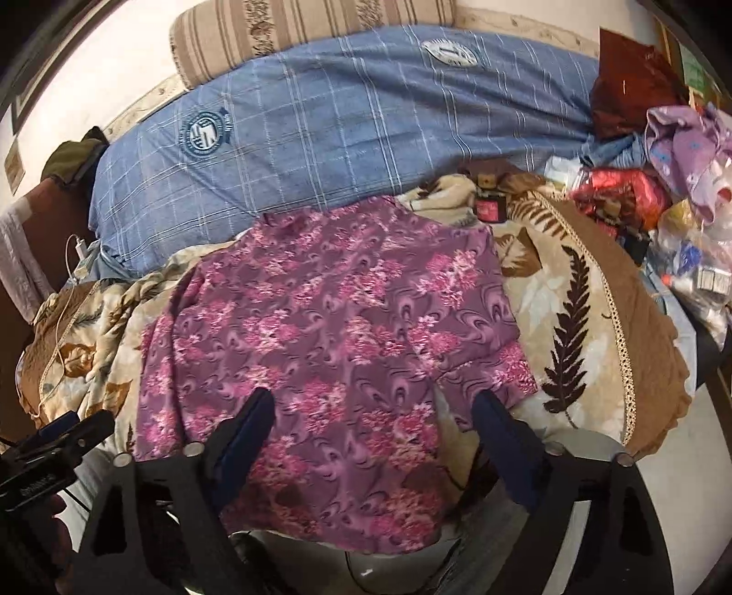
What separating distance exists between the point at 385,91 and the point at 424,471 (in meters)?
0.627

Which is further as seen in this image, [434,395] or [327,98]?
[327,98]

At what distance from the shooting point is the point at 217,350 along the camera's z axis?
33.7 cm

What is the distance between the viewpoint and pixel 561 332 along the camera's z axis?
268 millimetres

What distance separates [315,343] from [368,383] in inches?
3.72

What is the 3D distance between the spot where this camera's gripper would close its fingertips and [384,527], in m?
0.134

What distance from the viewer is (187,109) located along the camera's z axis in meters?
0.435

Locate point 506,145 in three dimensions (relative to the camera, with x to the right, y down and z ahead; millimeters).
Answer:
(289, -356, 472)

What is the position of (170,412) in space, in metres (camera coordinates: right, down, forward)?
(-0.239, 0.119, 0.259)

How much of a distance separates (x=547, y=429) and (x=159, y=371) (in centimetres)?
46.8

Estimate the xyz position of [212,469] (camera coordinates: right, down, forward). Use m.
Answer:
(-0.046, 0.046, 0.063)

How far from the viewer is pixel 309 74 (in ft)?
1.387

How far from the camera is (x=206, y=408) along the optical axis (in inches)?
10.97

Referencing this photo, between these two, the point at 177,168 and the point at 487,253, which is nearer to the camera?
the point at 487,253

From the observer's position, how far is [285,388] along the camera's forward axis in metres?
0.279

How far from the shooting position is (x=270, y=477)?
22.6cm

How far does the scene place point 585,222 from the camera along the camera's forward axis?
1.152 ft

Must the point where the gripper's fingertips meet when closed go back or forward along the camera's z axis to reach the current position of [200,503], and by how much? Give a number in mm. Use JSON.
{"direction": "back", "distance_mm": 80}

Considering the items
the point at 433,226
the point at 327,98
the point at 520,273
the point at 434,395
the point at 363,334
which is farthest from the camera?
the point at 327,98

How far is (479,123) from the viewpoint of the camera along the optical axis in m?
0.460

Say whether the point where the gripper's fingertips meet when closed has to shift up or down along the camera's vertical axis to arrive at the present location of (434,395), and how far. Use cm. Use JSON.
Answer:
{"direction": "down", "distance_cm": 3.7}

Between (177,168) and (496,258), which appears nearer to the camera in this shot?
(496,258)

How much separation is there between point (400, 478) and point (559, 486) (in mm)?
166

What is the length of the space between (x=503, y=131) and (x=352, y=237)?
0.411 m

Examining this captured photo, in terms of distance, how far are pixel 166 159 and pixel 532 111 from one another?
34.22 inches

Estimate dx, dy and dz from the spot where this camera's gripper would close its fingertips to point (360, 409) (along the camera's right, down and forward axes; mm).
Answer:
(-10, 46, 102)

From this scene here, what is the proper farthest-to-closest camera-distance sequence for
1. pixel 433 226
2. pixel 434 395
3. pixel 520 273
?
pixel 433 226 → pixel 520 273 → pixel 434 395
